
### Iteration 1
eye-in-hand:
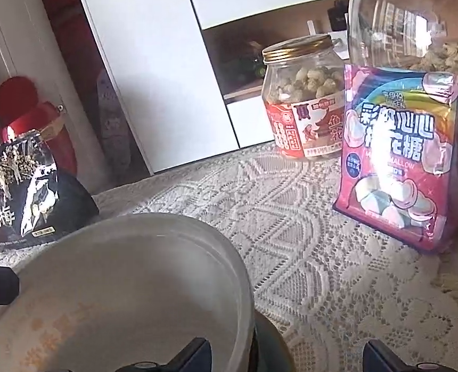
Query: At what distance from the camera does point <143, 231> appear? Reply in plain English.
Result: The camera is 16.3 cm from point <143, 231>.

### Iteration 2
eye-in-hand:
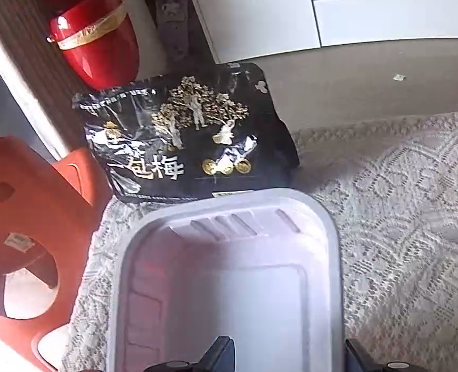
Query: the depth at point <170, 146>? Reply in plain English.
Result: The camera is 41.8 cm from point <170, 146>.

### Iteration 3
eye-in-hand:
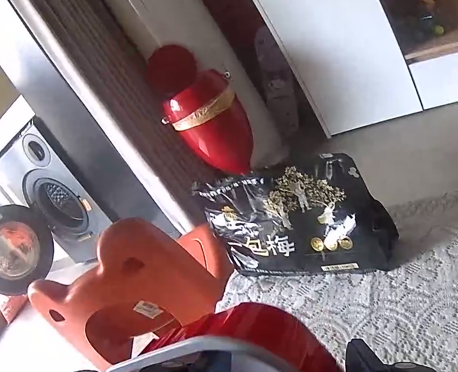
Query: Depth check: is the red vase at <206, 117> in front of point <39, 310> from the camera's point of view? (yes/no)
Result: No
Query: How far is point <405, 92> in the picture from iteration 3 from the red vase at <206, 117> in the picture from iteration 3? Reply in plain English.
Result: Looks like 80.6 cm.
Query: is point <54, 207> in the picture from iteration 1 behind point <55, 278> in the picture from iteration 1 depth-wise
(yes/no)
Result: Yes
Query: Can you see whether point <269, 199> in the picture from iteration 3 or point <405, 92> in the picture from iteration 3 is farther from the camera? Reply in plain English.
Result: Point <405, 92> in the picture from iteration 3 sits farther back.
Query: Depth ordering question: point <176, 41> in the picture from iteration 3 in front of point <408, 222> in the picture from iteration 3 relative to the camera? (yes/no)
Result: No
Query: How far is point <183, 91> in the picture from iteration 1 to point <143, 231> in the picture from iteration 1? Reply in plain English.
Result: Around 159.4 cm, point to point.
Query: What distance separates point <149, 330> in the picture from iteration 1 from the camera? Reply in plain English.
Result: Maybe 16.2 cm.
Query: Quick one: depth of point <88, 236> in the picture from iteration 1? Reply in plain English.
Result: It's 16.3 cm away.
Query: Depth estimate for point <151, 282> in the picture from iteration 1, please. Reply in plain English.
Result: Around 16.2 cm.
